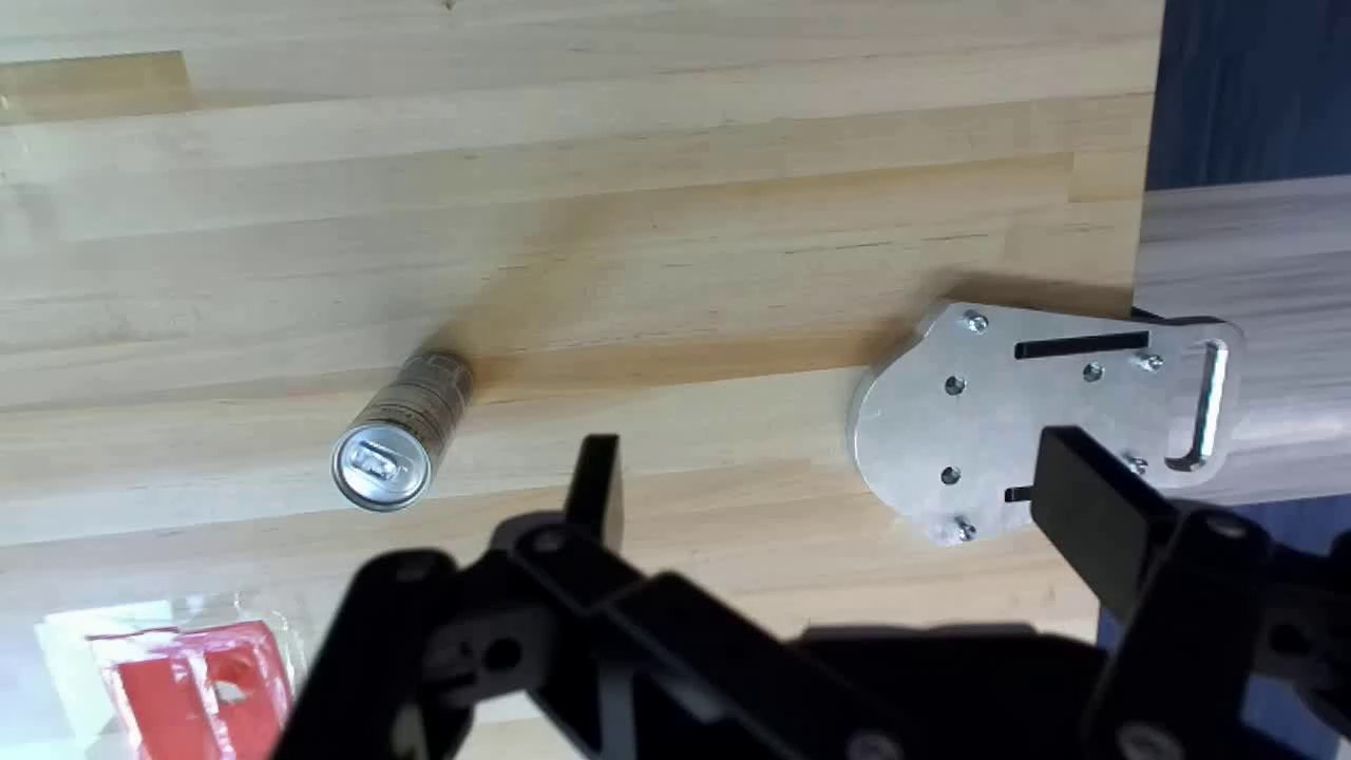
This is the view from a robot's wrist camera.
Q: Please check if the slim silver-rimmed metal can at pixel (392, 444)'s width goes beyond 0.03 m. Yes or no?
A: Yes.
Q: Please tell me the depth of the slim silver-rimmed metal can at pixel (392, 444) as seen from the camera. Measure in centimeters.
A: 40.4
